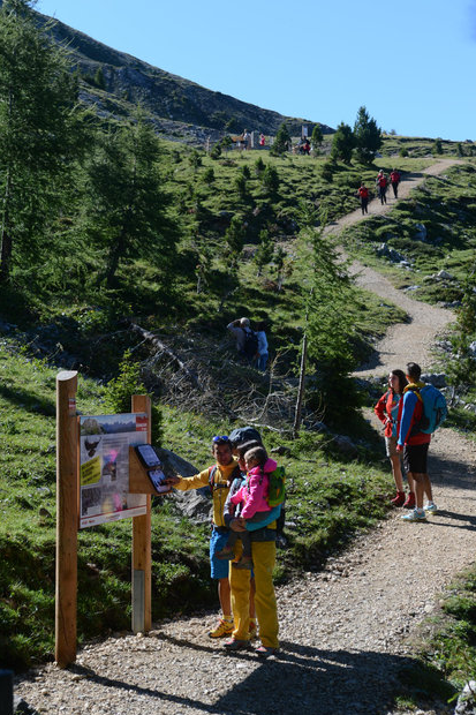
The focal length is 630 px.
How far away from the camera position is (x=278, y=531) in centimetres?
563

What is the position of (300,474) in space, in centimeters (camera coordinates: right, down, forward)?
(112, 211, 1142)

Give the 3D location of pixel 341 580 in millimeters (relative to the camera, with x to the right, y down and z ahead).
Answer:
(1286, 2765, 7849)

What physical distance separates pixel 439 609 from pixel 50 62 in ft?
58.1

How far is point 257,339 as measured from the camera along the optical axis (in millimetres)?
19690

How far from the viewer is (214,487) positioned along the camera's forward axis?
237 inches

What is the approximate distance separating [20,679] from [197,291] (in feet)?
72.9

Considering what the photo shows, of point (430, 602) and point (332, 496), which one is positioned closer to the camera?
point (430, 602)

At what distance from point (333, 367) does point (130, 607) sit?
32.8ft

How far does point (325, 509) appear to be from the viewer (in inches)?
398

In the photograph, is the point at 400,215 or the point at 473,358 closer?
the point at 473,358

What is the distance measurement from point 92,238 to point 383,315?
13.9m

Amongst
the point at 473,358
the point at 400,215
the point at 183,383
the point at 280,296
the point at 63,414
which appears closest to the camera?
the point at 63,414

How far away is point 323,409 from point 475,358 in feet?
32.7

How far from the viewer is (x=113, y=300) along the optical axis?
20.4 metres

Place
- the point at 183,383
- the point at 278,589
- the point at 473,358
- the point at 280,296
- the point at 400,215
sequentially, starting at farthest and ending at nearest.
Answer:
the point at 400,215, the point at 280,296, the point at 473,358, the point at 183,383, the point at 278,589

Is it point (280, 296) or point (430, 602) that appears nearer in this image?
point (430, 602)

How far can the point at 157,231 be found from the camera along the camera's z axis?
2319 cm

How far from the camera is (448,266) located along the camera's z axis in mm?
38328

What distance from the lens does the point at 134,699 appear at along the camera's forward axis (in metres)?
4.85

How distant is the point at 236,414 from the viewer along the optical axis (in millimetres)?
14023

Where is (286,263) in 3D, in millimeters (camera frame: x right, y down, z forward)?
(2440, -4736, 31900)

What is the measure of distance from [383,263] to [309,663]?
118 ft
